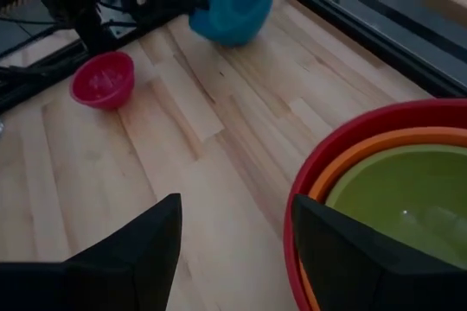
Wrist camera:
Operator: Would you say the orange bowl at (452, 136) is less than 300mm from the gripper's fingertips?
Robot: yep
